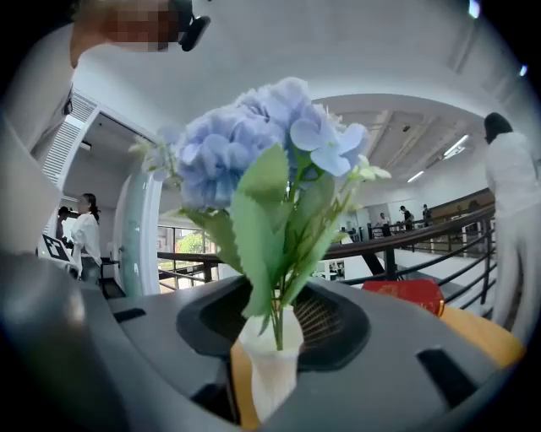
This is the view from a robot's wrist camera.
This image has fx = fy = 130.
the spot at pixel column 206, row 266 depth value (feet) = 3.0
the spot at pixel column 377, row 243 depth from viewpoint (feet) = 1.8
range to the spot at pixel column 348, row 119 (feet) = 7.2
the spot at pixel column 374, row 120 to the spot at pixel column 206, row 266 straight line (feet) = 13.1
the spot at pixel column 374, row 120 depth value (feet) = 6.5
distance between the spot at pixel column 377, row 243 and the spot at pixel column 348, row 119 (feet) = 10.2
